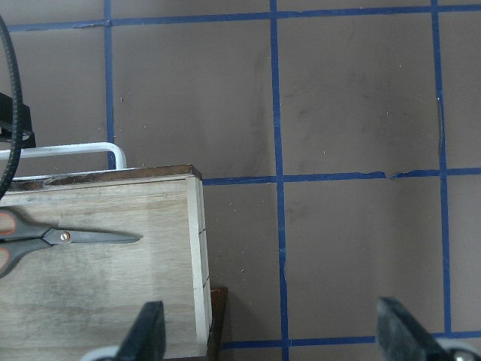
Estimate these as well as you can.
Sideways move to line up with the scissors, please. (in inches) A rough figure will do. 8 in left
From the tips of the fingers, how far forward along the approach axis is the handle at (13, 250)? (in inches) A rough figure will do. 6 in
how far do the fingers have to go forward to get to the scissors
(in inches) A rough figure will do. 6 in
Is the handle at (13, 250) leftward or rightward of the gripper? left
